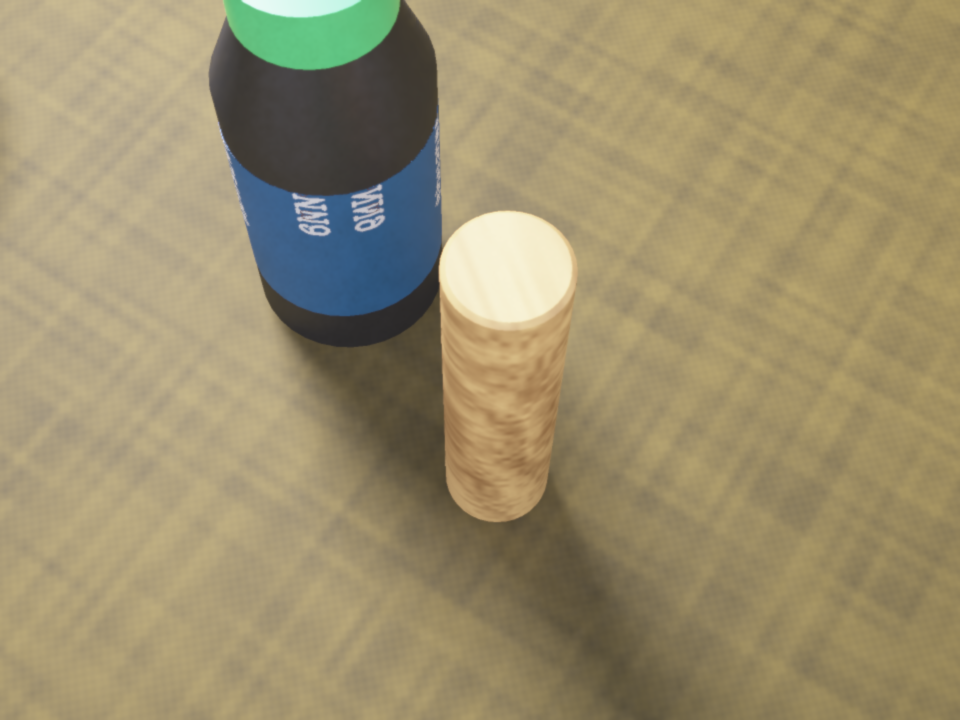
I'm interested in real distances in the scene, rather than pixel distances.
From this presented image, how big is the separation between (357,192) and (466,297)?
1.99 inches

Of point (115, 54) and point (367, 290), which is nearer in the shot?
point (367, 290)

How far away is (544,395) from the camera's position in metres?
0.234

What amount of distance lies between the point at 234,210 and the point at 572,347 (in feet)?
0.285

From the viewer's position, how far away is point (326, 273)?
0.274 meters

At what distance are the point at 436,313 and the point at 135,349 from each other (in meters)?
0.068

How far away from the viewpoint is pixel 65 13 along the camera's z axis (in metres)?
0.346

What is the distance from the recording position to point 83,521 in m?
0.284

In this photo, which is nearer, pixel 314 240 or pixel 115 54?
pixel 314 240

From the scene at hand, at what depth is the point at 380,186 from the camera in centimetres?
25.1

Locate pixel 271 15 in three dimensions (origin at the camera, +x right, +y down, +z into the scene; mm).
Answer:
(-33, -55, 215)

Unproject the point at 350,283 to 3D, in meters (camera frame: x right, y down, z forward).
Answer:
(-0.027, -0.016, 0.278)

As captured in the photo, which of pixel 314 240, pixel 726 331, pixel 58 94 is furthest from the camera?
pixel 58 94

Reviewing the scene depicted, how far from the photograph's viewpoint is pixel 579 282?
31.2 cm

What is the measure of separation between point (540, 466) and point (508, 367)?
0.171 ft

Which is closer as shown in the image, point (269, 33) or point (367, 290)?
point (269, 33)

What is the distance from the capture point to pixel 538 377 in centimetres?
22.5

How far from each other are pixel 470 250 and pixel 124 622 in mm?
118

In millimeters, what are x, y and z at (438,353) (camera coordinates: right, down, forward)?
(-9, -1, 303)

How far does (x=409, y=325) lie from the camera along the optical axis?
305 mm

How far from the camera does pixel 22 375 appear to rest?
0.299 meters

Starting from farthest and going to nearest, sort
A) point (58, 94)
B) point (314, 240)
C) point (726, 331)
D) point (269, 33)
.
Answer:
point (58, 94)
point (726, 331)
point (314, 240)
point (269, 33)

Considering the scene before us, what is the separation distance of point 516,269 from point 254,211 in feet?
0.246
